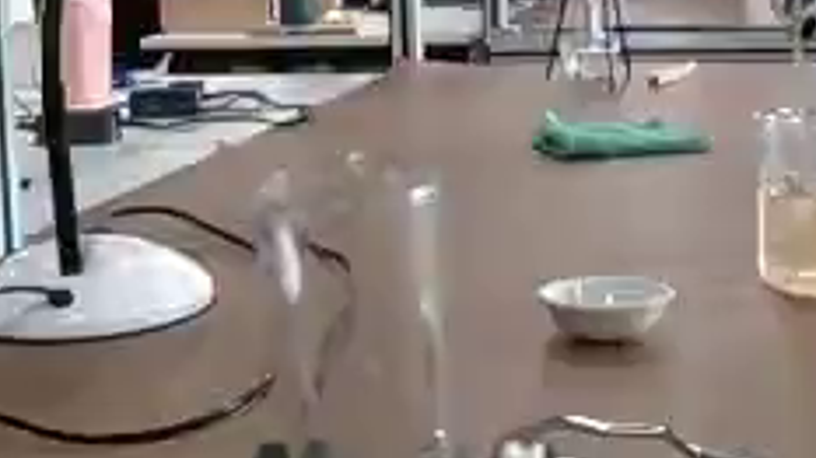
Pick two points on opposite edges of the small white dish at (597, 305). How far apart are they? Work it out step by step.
Real size ≈ 5.5 cm
Edge pixels: (551, 311), (663, 311)
Size in pixels = 663 - 551 = 112 px
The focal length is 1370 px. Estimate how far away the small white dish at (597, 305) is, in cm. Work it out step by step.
Distance = focal length · real size / size in pixels = 1370 · 5.5 / 112 = 67.3 cm
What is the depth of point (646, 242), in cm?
89.0
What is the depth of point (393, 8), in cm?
212.2
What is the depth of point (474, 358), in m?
0.665
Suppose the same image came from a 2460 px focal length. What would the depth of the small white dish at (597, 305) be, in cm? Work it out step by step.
Distance = focal length · real size / size in pixels = 2460 · 5.5 / 112 = 120.8 cm
